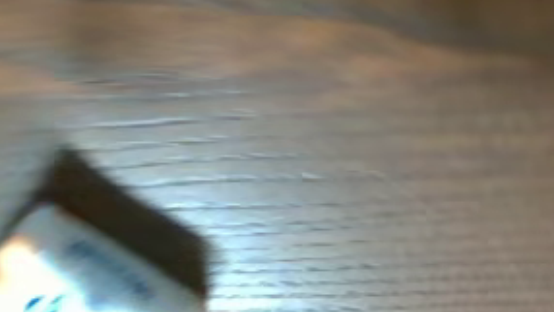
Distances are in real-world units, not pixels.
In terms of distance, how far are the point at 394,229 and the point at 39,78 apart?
0.309 feet

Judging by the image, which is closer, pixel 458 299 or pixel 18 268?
pixel 18 268

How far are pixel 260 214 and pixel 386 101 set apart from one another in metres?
0.040

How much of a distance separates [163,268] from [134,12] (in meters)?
0.065

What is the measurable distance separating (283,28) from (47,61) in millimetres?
56

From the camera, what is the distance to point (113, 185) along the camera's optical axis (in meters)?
0.153

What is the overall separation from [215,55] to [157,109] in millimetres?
19

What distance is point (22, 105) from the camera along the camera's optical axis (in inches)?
5.76

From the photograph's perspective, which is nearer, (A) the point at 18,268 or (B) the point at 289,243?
(A) the point at 18,268

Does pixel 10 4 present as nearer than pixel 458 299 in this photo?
Yes

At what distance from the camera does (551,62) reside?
15.3cm

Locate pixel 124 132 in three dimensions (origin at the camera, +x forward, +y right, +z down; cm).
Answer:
(15.0, -3.7, -0.6)

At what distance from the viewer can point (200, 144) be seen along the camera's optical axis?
152 millimetres

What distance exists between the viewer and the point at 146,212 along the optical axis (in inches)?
6.13

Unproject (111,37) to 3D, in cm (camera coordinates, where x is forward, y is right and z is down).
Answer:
(14.4, -3.9, -2.8)

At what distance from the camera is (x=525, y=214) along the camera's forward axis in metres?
0.163

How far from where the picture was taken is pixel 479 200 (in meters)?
0.161

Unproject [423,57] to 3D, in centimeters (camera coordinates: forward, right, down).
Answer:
(15.1, 3.2, -2.2)

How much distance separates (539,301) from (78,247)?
0.383ft

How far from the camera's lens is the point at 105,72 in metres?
0.146

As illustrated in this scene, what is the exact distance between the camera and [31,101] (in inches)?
5.76
